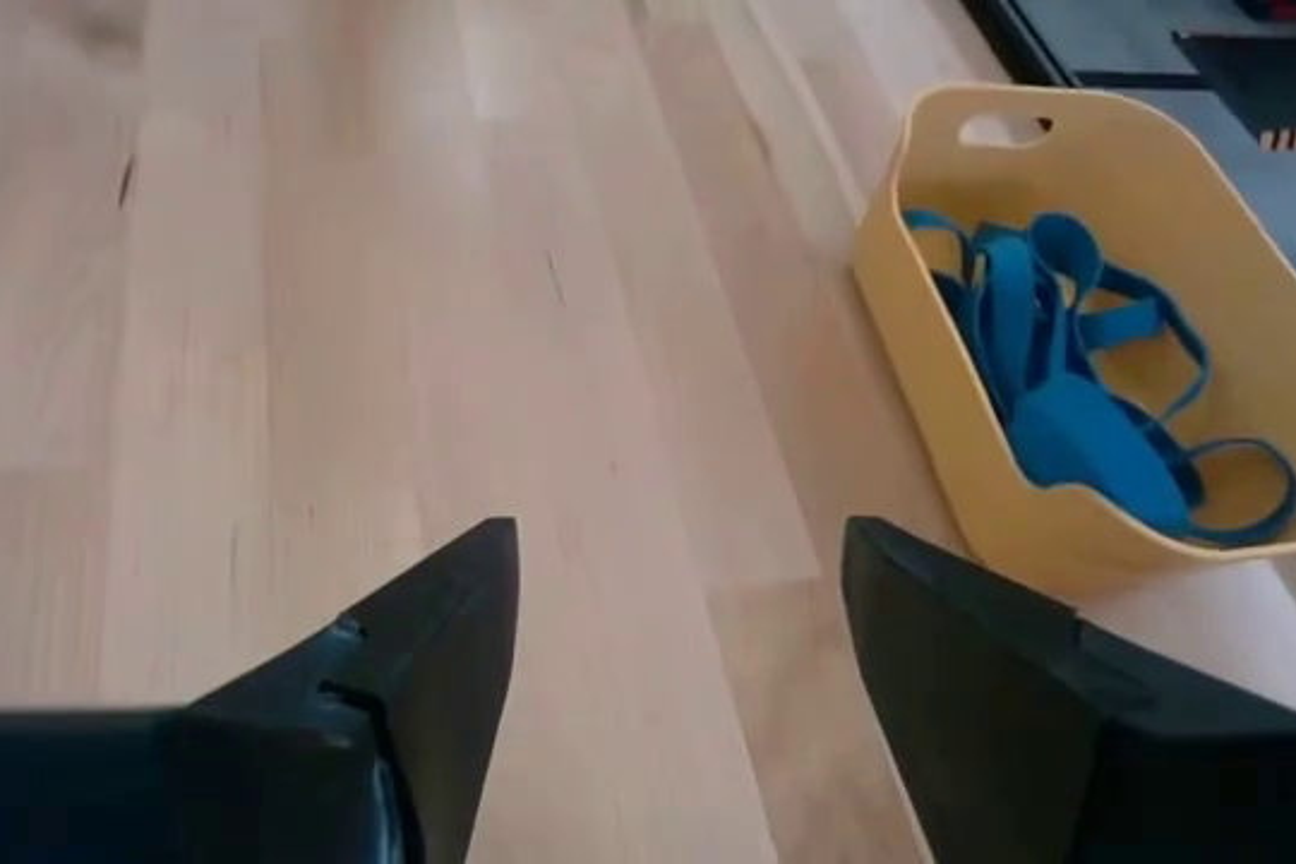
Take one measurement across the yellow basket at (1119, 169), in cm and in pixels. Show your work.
Actual size: about 15.3 cm
Edge pixels: (914, 412), (1282, 259)
Apparent size = sqrt((1282 - 914)^2 + (412 - 259)^2) = 399 px
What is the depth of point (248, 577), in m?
0.24
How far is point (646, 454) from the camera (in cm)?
29.3
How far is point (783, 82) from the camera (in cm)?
42.5
